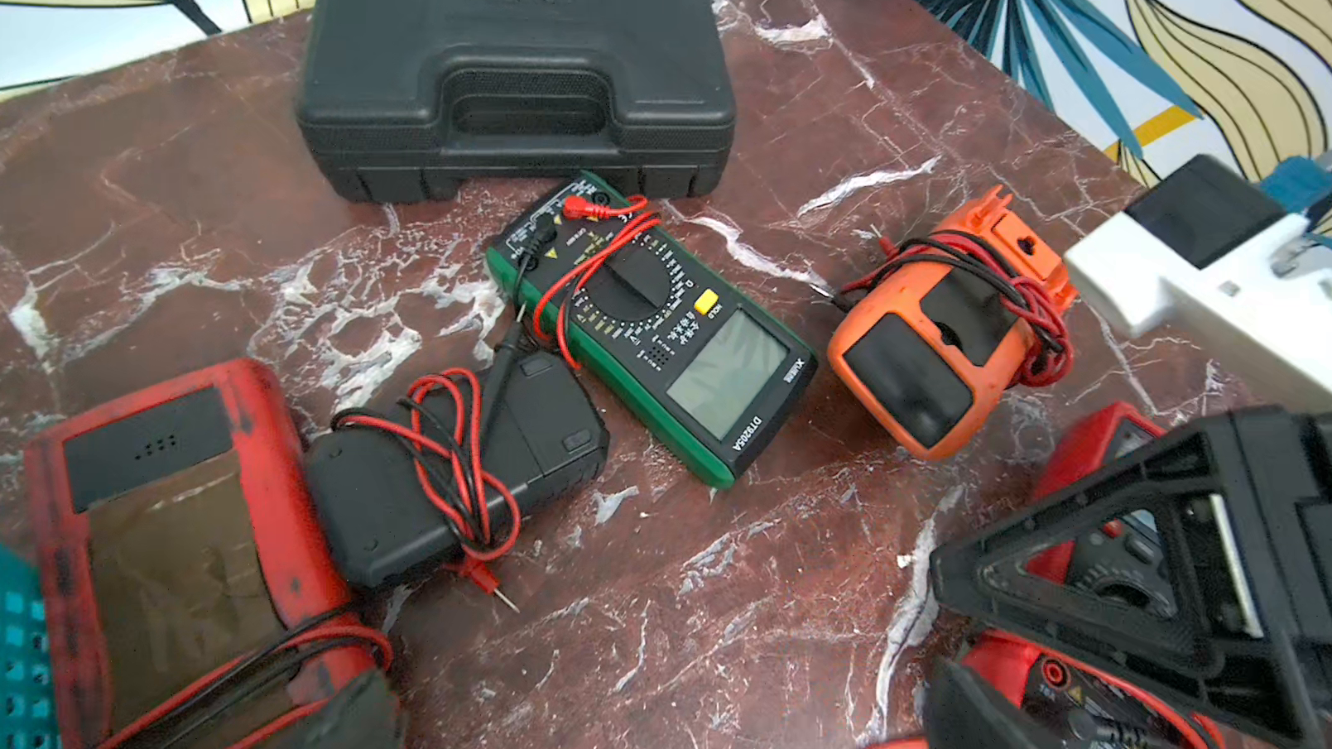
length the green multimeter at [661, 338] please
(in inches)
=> 6.6 inches
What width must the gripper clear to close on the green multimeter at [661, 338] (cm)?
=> 8.1 centimetres
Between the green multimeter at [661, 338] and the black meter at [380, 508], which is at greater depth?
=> The green multimeter
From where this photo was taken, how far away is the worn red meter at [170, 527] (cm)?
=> 21.1 centimetres
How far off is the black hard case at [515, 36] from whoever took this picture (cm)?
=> 30.9 centimetres
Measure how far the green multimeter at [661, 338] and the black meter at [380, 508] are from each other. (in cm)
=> 14.2 centimetres
